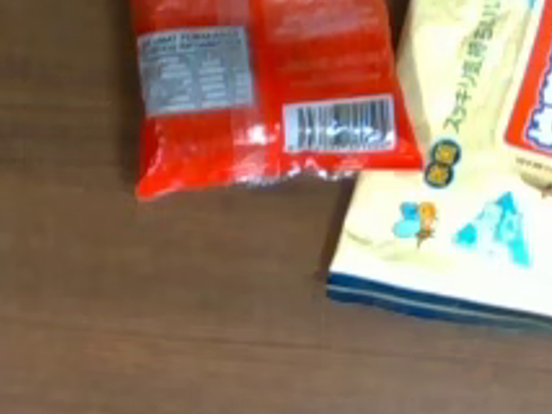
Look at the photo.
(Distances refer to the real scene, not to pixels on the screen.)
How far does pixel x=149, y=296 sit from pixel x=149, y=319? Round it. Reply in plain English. Around 1 cm.
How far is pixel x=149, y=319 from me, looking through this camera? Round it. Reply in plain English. The camera is 33 cm from pixel x=149, y=319.
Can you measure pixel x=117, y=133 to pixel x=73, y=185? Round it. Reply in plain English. About 3 cm.
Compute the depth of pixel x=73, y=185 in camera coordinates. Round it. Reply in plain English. Somewhere near 33 cm.
